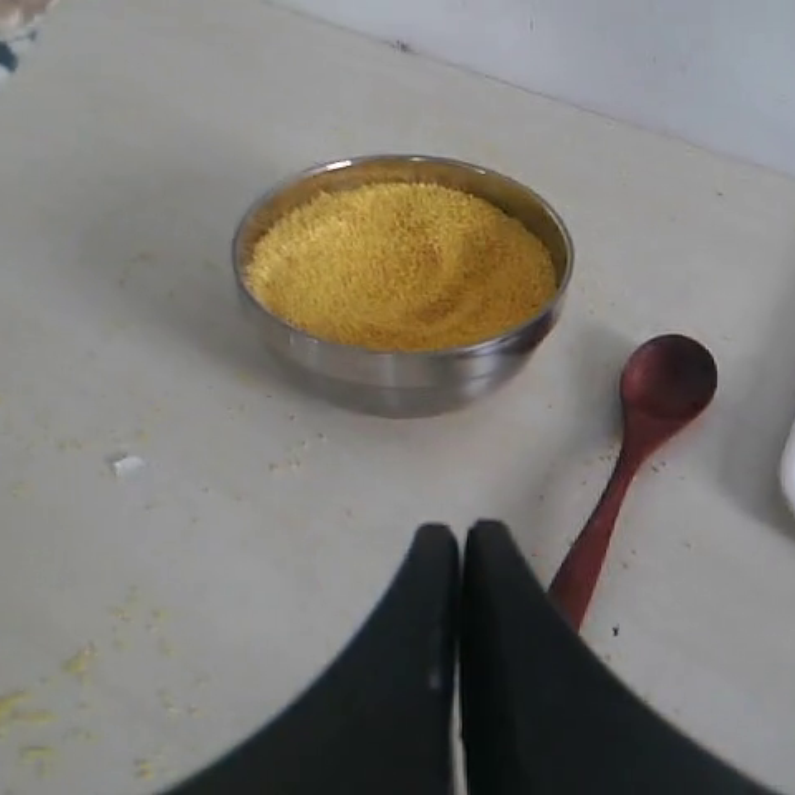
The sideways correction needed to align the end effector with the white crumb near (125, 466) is thirteen centimetres to the left.
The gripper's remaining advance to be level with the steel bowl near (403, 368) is seventeen centimetres.
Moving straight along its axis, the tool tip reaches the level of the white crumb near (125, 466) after nineteen centimetres.
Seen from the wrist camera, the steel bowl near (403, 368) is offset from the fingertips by two centimetres to the left.
